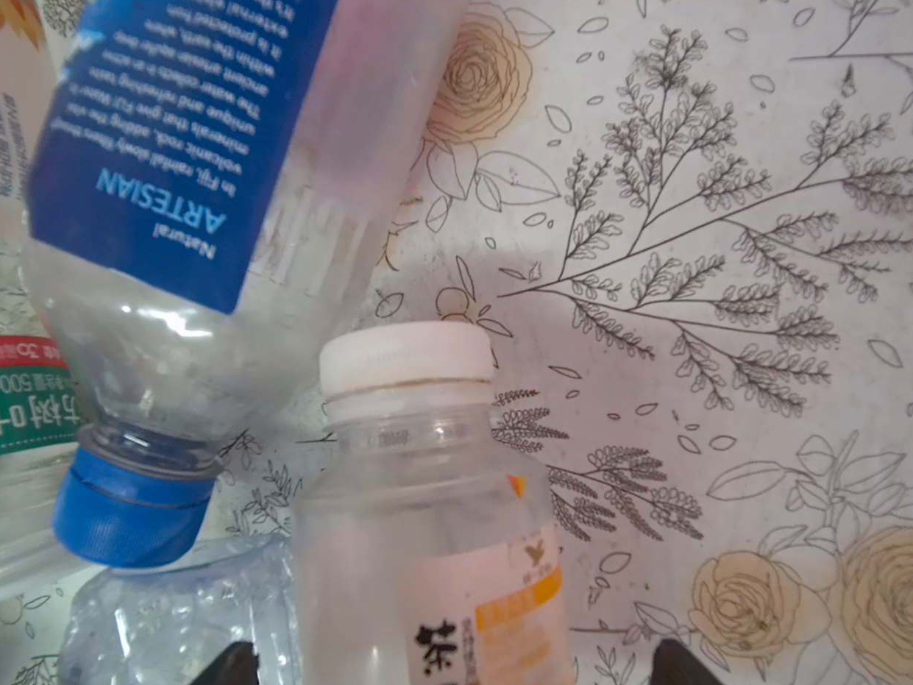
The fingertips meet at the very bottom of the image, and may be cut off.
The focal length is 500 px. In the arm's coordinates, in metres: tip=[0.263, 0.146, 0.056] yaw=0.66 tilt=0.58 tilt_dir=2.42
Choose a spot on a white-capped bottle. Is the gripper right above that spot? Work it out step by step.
White-capped bottle: pixel (430, 608)
Going straight down, the gripper lands at: (448, 673)
Gap right in the picture ≈ -0.001 m
Gap up in the picture ≈ 0.015 m
Picture right, in the arm's axes = (cos(yaw), sin(yaw)) = (cos(0.66), sin(0.66)) = (0.790, 0.613)
Picture up, in the arm's axes = (-sin(yaw), cos(yaw)) = (-0.613, 0.790)
Move = gap right · picture right + gap up · picture up = -0.001 · (0.790, 0.613) + 0.015 · (-0.613, 0.790) = (-0.010, 0.011) m
New position = tip + move = (0.263, 0.146) + (-0.010, 0.011) = (0.253, 0.157) m
Length of the move = √((-0.010)² + 0.011²) = 0.015 m
Lined up (within 0.02 m)? 0.015 < 0.02, so yes
